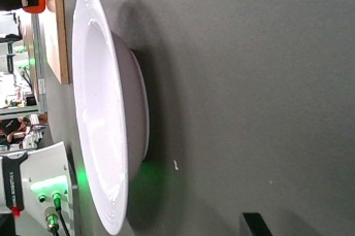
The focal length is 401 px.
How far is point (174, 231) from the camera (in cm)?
28.7
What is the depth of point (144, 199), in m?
0.356
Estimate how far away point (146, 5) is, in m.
0.300
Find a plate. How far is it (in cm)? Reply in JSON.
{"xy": [107, 112], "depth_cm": 40.8}
